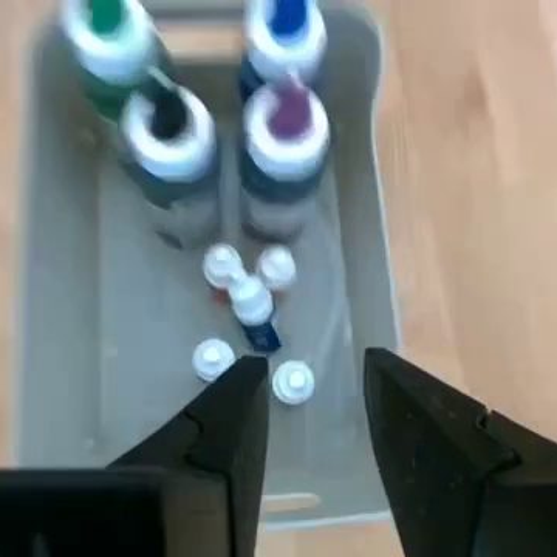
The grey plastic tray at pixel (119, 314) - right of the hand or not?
No.
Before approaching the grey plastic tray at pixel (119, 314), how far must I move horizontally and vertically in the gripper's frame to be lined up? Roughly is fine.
Left by 8 centimeters, down by 5 centimeters.
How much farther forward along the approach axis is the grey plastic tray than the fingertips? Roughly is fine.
13 centimeters.
